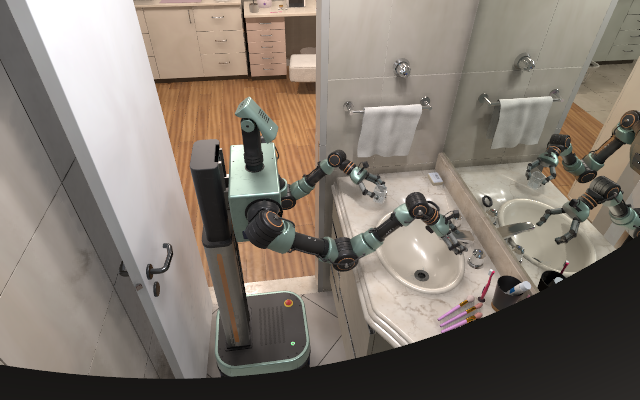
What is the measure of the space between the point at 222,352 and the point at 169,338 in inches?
20.03

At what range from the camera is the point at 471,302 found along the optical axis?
4.675ft

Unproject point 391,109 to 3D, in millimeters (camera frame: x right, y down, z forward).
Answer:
(296, -375, 1691)

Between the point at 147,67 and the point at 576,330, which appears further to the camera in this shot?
the point at 147,67

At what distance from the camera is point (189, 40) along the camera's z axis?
449.0 cm

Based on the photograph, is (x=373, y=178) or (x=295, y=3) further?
(x=295, y=3)

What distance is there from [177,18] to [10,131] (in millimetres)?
3941

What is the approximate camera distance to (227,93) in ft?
15.190

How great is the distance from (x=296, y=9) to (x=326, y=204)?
3215 millimetres

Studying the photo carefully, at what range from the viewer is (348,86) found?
1.679 m

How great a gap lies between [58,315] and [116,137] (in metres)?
0.487

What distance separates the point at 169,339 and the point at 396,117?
124.7 cm

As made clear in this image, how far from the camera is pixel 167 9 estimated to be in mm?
4262

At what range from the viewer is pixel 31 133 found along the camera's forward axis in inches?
38.96

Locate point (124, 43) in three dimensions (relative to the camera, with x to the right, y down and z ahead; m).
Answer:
(-0.598, -0.478, 1.248)

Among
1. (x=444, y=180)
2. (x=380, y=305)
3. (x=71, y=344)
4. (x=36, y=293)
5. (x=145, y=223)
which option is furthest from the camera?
(x=444, y=180)

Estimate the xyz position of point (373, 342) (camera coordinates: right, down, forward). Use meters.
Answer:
(0.198, 0.527, 1.509)

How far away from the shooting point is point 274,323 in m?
2.075

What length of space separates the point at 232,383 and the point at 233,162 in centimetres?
147.7

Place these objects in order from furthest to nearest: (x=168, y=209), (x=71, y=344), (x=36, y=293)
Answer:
(x=168, y=209) > (x=71, y=344) > (x=36, y=293)

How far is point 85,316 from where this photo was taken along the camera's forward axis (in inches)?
46.56

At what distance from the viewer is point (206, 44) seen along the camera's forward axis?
14.907ft
